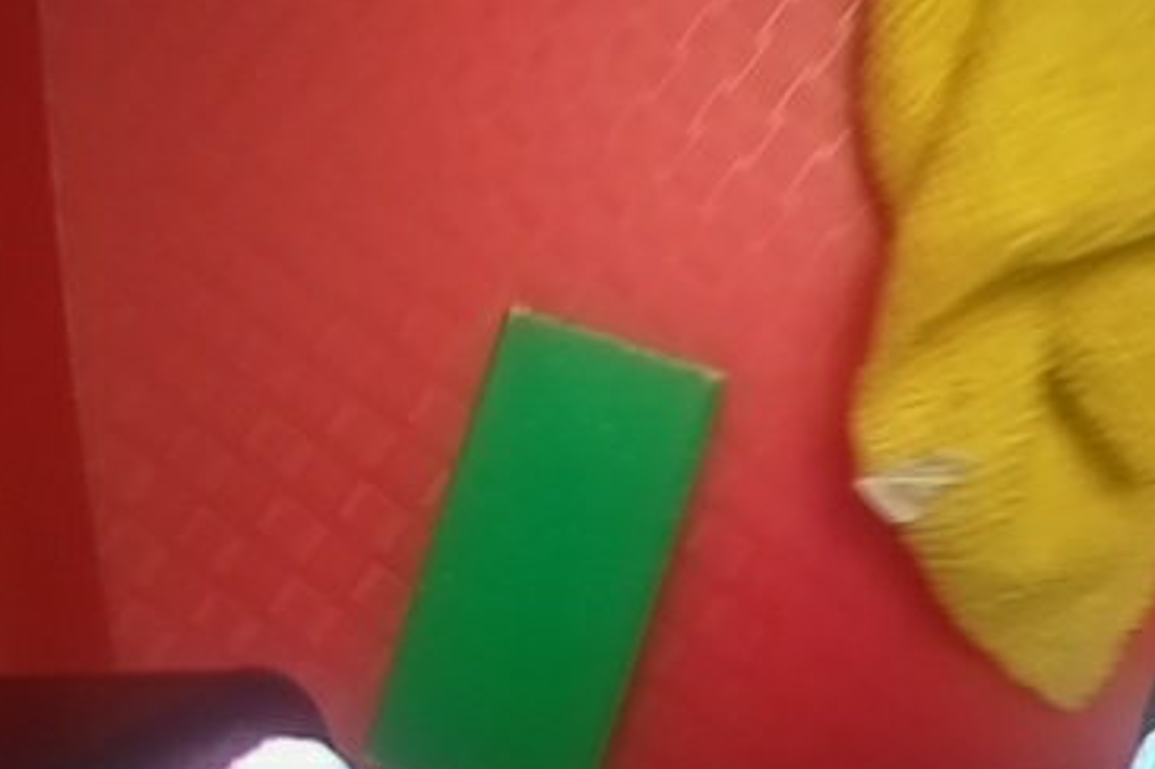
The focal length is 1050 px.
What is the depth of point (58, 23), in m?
0.151
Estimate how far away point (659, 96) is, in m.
0.152
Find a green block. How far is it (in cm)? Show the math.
Position in the image: (568, 492)
Edge pixels: (437, 534), (650, 604)
Apparent span = sqrt((650 - 437)**2 + (604 - 534)**2) = 224 px
Physical span ~ 2.9 cm
Distance = focal length * physical span / apparent span = 1050 * 2.9 / 224 = 13.6 cm
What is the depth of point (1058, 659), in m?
0.147
